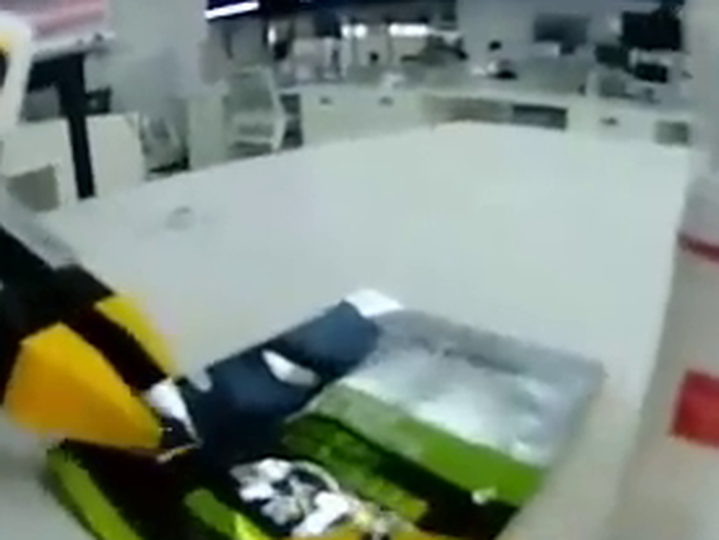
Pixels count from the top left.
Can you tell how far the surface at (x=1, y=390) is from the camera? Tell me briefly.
From the lens, the surface at (x=1, y=390) is about 13.2 cm away.
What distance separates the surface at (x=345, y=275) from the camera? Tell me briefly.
The distance from the camera to the surface at (x=345, y=275) is 30.7 cm.
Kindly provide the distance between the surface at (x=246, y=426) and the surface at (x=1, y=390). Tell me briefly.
Going straight from the surface at (x=246, y=426) to the surface at (x=1, y=390) covers 7.8 cm.
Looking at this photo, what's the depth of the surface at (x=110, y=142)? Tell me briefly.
The surface at (x=110, y=142) sits 196.4 cm from the camera.
